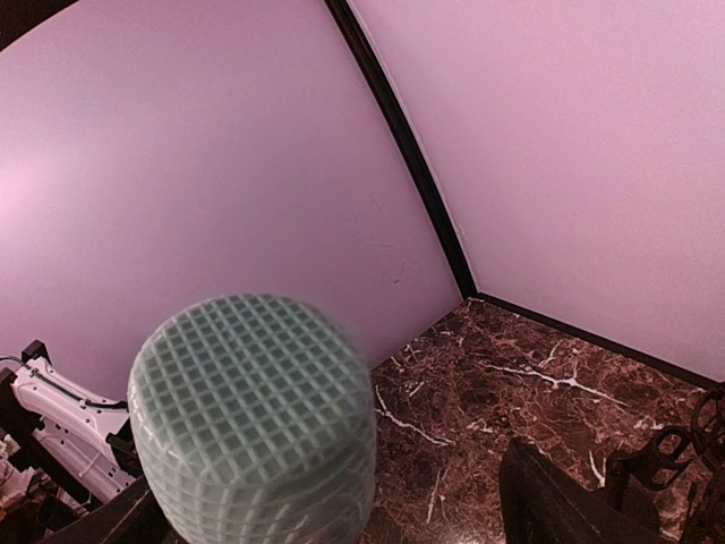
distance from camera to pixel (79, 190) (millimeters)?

552 mm.

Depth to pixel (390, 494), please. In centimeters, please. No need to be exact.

50 cm.

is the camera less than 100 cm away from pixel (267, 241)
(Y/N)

Y.

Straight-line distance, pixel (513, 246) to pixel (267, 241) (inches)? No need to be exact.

18 in.

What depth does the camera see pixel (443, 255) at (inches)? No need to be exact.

34 in.

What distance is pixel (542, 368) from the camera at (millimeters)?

567 mm.

